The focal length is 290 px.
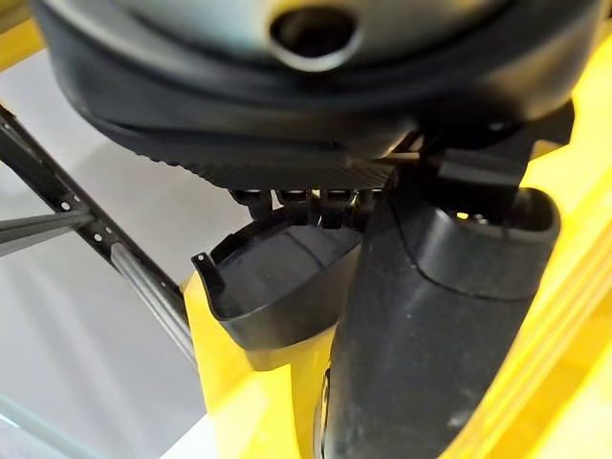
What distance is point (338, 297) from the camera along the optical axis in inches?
6.09

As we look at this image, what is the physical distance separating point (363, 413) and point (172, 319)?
520 mm

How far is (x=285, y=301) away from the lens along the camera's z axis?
0.148 meters

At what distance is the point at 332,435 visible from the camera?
0.302 feet

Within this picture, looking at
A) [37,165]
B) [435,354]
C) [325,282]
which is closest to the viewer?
[435,354]

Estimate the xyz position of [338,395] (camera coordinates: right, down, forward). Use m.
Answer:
(0.006, 0.047, 0.089)

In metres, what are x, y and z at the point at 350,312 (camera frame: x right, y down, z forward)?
(0.008, 0.020, 0.080)

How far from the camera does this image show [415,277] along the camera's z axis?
0.209 feet

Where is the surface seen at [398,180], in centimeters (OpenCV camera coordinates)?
(1.8, -1.4, 6.6)

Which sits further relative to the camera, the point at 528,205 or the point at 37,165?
the point at 37,165

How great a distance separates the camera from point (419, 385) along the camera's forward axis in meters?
0.071

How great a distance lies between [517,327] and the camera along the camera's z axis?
0.064 meters

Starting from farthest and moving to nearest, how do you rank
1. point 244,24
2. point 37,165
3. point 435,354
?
point 37,165 > point 435,354 > point 244,24

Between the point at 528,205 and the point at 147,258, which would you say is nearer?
the point at 528,205

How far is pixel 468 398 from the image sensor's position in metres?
0.070

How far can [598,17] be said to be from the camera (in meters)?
0.044

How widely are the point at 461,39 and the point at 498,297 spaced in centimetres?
4.8

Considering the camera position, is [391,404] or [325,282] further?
[325,282]

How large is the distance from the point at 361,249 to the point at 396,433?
5.0 centimetres

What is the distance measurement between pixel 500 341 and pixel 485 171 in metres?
0.037

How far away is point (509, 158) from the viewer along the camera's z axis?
0.056 meters

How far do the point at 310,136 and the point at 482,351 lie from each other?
0.060 metres
